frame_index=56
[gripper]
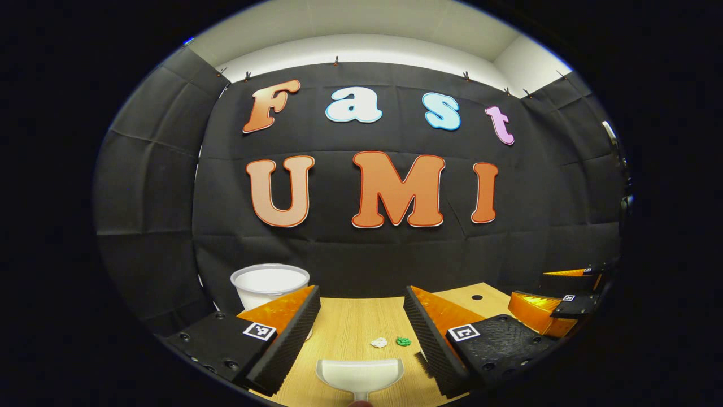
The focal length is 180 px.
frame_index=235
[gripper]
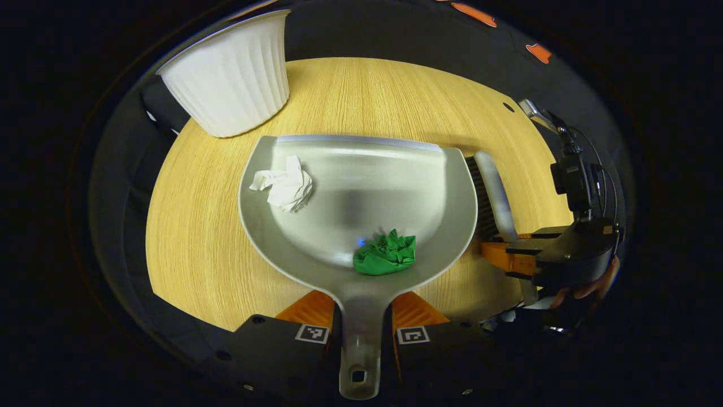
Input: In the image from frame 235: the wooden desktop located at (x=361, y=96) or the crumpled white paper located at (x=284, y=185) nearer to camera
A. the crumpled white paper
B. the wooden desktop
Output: A
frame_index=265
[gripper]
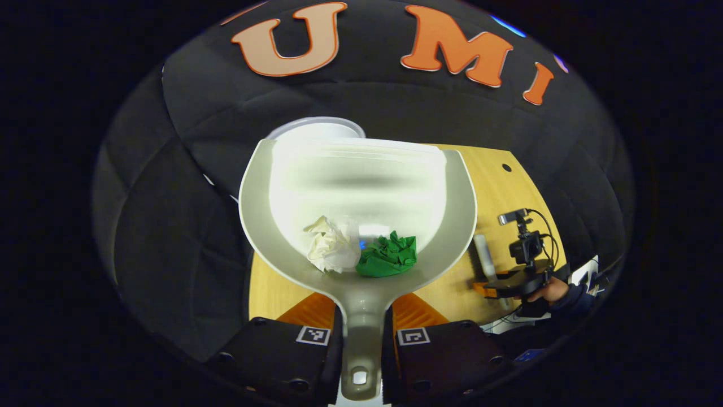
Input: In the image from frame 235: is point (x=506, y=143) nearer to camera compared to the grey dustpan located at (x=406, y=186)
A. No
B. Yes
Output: A
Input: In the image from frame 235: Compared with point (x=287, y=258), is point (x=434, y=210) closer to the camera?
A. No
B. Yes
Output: A
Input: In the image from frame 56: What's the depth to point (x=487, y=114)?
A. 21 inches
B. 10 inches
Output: A
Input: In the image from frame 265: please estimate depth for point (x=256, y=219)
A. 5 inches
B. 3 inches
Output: A
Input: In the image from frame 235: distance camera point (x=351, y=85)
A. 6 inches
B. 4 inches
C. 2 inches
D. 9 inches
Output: D
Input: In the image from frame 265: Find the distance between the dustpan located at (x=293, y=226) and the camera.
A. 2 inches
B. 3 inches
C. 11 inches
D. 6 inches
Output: D
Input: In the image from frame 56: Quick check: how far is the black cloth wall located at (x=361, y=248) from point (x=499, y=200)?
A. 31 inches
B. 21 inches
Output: B
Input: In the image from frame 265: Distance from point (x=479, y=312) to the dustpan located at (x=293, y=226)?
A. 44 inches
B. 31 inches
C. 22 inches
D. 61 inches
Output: C
